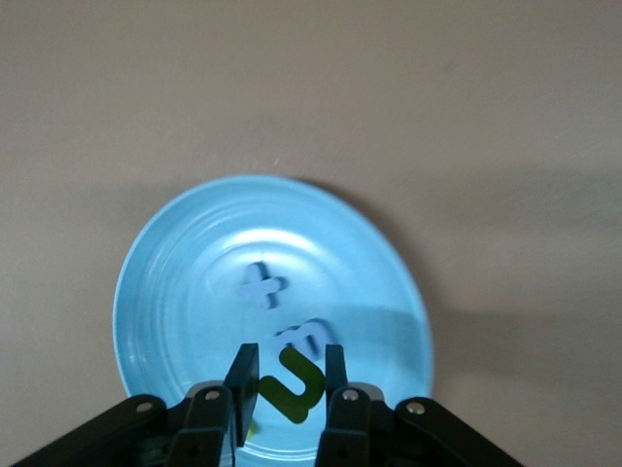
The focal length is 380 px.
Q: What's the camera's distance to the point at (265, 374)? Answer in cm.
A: 23.7 centimetres
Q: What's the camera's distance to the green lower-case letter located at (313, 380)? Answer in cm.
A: 16.4 centimetres
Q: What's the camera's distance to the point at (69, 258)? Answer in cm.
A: 28.2 centimetres
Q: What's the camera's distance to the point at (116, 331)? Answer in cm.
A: 24.1 centimetres
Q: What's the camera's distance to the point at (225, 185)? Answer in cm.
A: 21.6 centimetres
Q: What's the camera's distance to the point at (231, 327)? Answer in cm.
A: 24.1 centimetres
